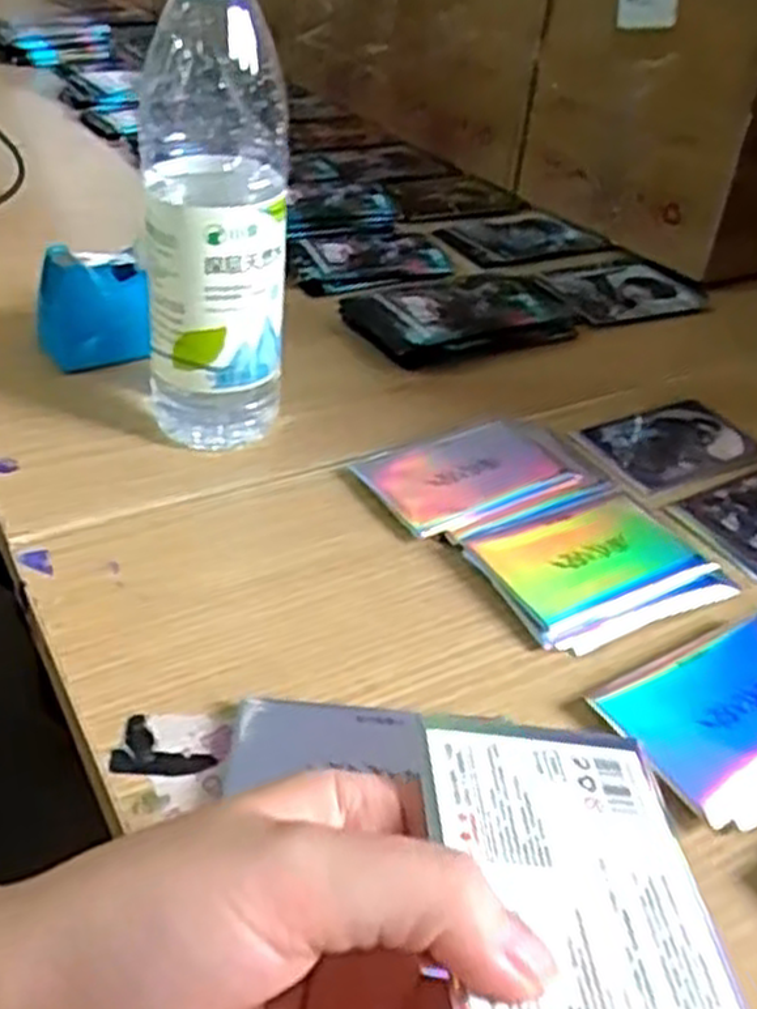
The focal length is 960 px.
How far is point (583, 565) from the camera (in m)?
0.41
